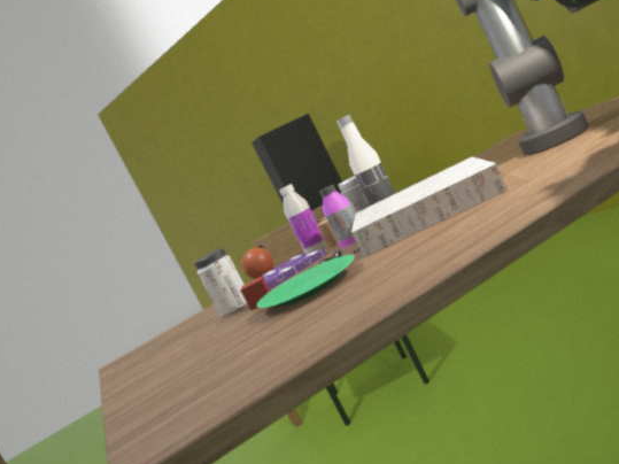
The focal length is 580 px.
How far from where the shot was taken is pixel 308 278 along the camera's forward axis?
3.226ft

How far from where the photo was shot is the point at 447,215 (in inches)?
36.99

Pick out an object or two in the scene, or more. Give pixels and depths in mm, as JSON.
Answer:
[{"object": "ball", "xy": [256, 262], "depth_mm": 1255}, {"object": "bottle", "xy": [339, 216], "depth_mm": 1145}]

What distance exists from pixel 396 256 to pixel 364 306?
0.187m

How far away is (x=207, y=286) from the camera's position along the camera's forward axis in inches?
41.43

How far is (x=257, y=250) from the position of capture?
1269 millimetres

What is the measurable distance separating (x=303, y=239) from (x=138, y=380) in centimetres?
51.4

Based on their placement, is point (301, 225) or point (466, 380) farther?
point (466, 380)

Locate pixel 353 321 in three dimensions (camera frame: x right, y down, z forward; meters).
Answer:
(0.049, 0.099, 0.650)

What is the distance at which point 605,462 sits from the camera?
1.532 metres

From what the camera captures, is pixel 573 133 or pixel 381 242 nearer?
pixel 381 242

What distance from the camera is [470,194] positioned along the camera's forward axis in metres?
0.930

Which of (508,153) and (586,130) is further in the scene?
(508,153)

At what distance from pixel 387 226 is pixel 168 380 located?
0.415 meters

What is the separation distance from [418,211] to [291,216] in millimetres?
407

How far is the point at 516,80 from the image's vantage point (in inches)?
43.04

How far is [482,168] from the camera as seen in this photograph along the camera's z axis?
930mm

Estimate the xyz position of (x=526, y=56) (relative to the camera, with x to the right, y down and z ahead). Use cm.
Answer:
(40.0, -32.2, 108.9)
